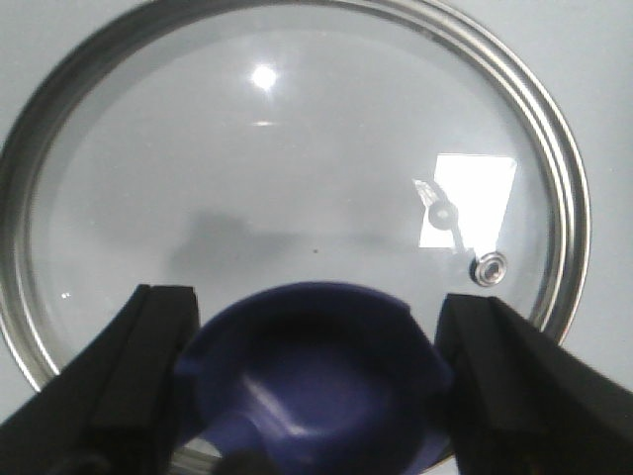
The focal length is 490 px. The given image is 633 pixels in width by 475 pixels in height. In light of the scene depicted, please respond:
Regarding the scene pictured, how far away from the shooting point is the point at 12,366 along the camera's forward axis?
0.15 m

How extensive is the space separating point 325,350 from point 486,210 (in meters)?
0.07

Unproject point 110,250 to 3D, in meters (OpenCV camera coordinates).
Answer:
(-0.060, 0.010, 0.143)

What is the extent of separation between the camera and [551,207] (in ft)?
0.49

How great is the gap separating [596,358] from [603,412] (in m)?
0.12

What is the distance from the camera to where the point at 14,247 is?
0.14 meters

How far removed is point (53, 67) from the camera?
0.389ft

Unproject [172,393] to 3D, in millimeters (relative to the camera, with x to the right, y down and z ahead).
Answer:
(-26, 31, 87)

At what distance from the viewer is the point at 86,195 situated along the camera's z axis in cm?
13.5

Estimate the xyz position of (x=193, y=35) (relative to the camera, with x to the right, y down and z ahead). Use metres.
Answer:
(-0.031, -0.045, 0.121)

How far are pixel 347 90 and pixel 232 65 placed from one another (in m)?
0.03

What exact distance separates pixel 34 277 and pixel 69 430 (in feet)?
0.30

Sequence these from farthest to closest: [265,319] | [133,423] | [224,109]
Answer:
1. [224,109]
2. [265,319]
3. [133,423]

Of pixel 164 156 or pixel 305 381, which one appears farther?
pixel 164 156

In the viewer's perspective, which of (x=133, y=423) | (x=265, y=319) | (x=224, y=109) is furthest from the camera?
(x=224, y=109)

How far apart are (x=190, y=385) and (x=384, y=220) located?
0.08 meters

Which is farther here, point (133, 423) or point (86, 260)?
point (86, 260)

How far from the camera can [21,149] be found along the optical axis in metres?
0.13

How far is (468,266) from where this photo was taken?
0.16 meters

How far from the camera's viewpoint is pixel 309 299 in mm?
94

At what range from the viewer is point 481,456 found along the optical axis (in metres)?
0.08

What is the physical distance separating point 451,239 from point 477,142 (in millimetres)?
31
